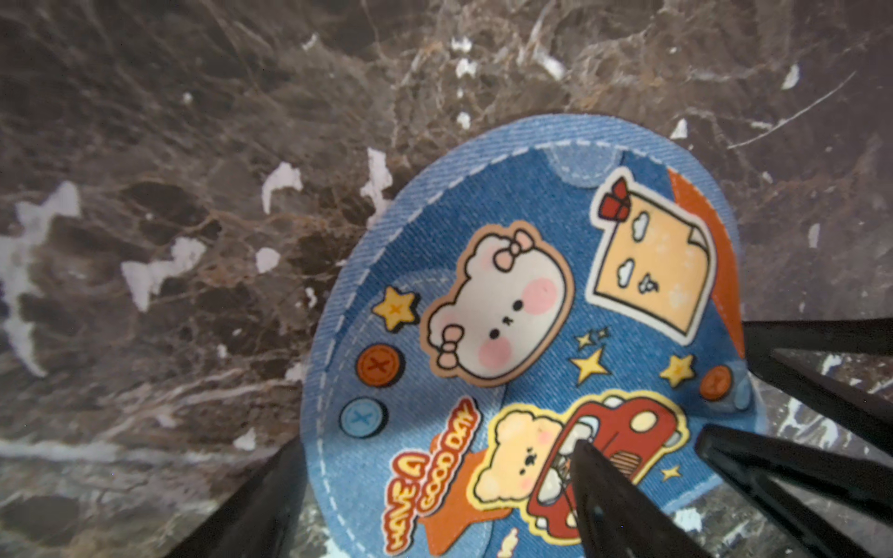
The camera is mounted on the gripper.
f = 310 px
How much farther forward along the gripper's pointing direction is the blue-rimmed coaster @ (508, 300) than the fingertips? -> About 21 millimeters.
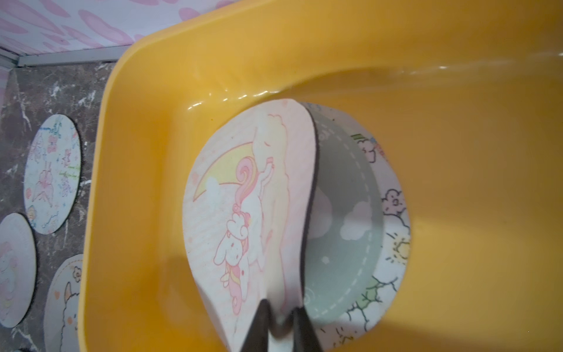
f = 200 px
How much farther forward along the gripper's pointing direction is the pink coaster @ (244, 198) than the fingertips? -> About 76 millimeters.
